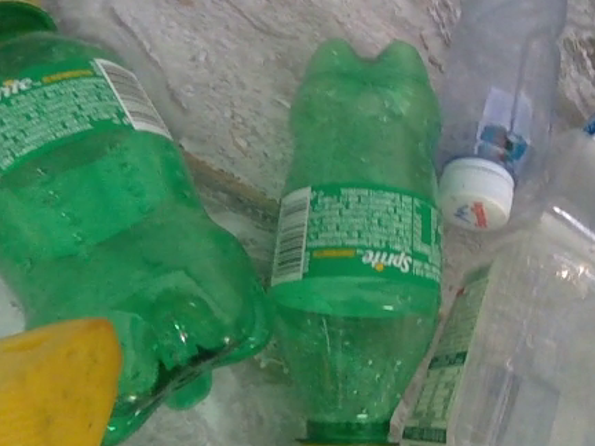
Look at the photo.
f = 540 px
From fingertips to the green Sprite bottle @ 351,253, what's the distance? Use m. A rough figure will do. approx 0.07 metres
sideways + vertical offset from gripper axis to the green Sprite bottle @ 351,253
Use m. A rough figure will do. 0.01 metres to the left and 0.03 metres down
